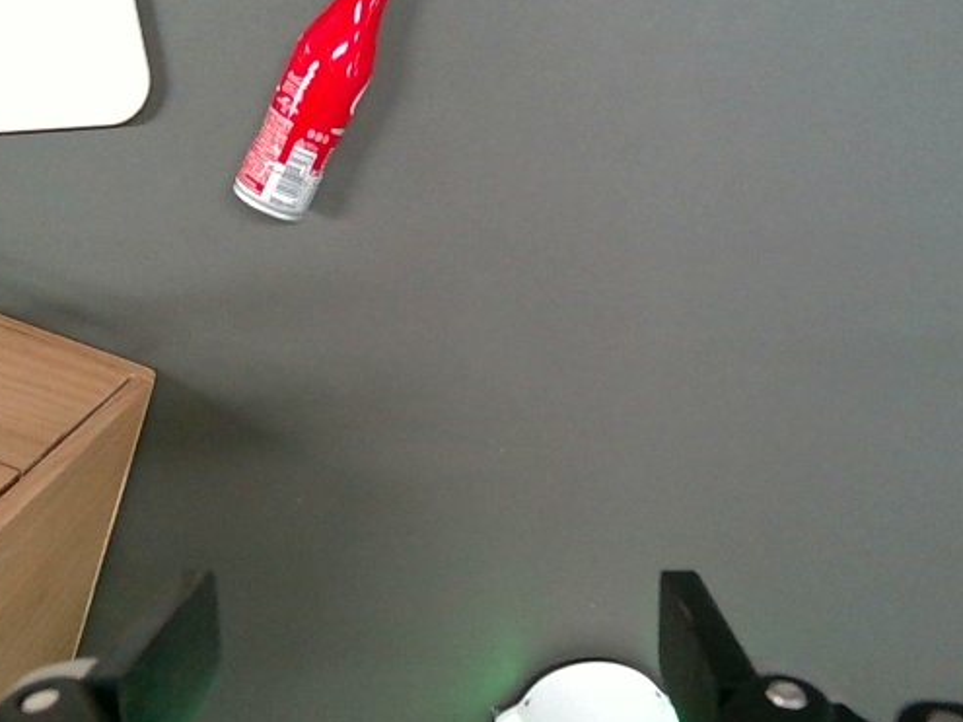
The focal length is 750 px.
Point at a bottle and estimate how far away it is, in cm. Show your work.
Pixel: (327, 72)
Opposite edges: (290, 63), (360, 96)
Size in pixels = √((360 - 290)² + (96 - 63)²) = 77 px
Physical size ≈ 4.9 cm
Depth = focal length × physical size / size in pixels = 750 × 4.9 / 77 = 47.7 cm
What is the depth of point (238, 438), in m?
0.617
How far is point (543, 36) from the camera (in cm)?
51.8
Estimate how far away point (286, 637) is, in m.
0.686
